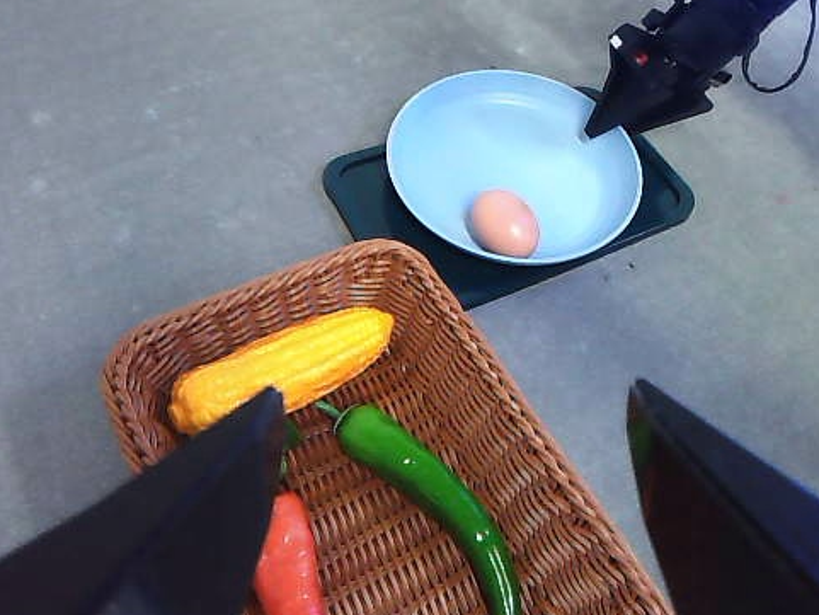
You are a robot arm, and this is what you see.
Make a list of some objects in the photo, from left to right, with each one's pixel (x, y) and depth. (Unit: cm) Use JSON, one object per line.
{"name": "yellow corn cob", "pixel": [307, 360], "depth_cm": 44.5}
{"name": "black tray", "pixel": [360, 186], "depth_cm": 60.4}
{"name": "light blue plate", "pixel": [462, 135], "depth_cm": 65.0}
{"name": "pink egg", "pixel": [501, 222], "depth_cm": 55.2}

